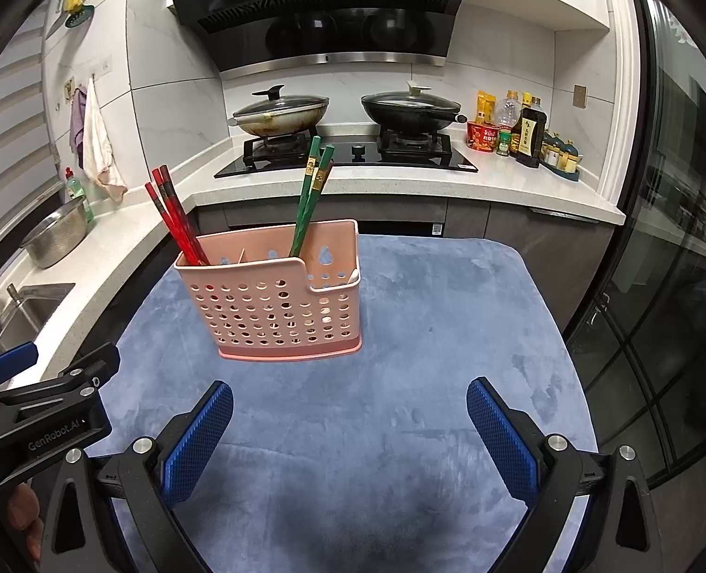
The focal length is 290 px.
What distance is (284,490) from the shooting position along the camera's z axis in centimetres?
21.8

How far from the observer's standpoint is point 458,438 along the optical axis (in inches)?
9.93

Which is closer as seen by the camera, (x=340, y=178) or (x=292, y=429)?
(x=292, y=429)

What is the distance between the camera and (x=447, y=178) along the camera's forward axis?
65.8 cm

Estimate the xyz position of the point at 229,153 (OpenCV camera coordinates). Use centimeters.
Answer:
(-49.9, -54.8, 101.1)

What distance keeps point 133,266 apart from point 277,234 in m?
0.407

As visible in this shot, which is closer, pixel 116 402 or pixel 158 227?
pixel 116 402

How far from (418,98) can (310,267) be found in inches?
28.78

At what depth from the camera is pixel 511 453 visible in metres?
0.071

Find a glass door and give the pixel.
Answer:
(667,316)

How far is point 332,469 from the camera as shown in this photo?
0.236m

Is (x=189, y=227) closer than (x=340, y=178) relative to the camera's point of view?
Yes

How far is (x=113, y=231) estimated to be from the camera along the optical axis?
0.553 metres

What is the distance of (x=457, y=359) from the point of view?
32.7 centimetres

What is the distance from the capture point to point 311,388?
30.7cm

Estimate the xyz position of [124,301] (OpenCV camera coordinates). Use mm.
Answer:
(-458, 22, 447)

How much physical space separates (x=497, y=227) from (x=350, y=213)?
1.315ft

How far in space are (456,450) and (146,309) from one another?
510 mm
